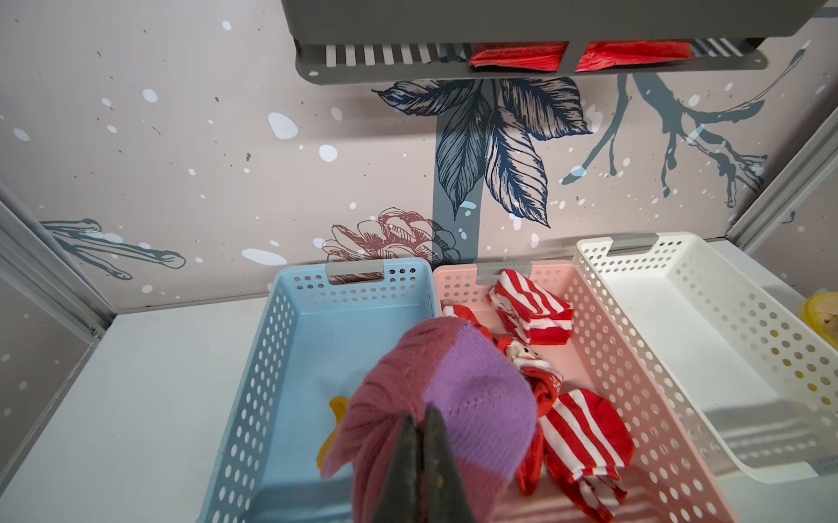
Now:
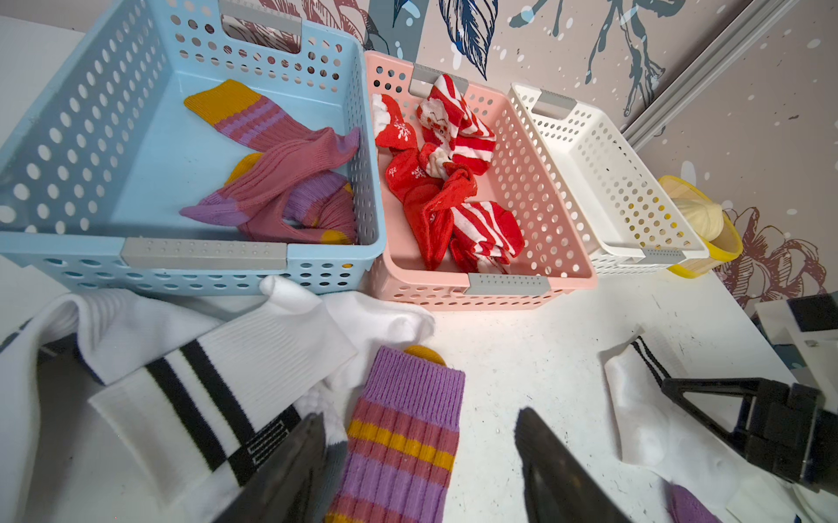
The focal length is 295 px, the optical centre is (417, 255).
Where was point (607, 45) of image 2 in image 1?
[679, 161]
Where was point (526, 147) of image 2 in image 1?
[608, 326]
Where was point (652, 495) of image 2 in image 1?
out of view
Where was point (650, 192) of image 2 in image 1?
[800, 337]
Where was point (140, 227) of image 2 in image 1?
[281, 485]
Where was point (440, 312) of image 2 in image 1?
out of view
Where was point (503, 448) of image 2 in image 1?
out of view
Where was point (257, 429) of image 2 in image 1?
out of view
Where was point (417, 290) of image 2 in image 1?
out of view
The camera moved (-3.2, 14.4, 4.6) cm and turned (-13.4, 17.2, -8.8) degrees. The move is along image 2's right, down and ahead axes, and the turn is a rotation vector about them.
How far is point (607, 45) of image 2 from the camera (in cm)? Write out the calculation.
Same point in image 1: (679, 161)
Lens distortion: small, but non-square pixels can throw off triangulation
Depth by eye ~ 55.4 cm
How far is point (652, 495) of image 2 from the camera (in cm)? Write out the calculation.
Same point in image 1: out of view, so can't triangulate
Depth by eye ~ 27.5 cm
